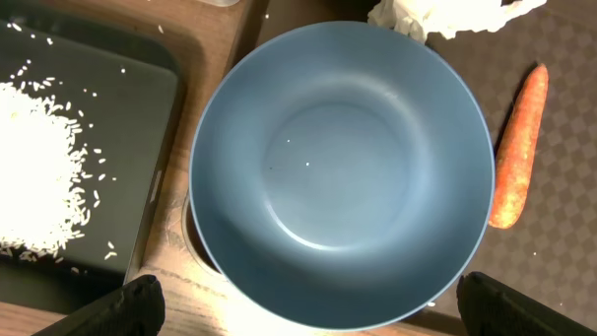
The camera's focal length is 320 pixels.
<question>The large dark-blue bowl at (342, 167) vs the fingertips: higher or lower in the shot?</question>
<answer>In the shot, the large dark-blue bowl at (342, 167) appears higher than the fingertips.</answer>
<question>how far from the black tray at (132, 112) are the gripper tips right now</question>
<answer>The black tray at (132, 112) is 0.21 m away.</answer>
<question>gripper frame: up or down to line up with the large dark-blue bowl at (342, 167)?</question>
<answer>In the gripper's own frame, the vertical direction toward the large dark-blue bowl at (342, 167) is down.</answer>
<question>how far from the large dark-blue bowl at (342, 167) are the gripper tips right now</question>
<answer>The large dark-blue bowl at (342, 167) is 0.17 m away.</answer>
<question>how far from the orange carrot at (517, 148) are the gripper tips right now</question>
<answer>The orange carrot at (517, 148) is 0.23 m away.</answer>
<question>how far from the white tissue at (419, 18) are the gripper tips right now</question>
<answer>The white tissue at (419, 18) is 0.22 m away.</answer>
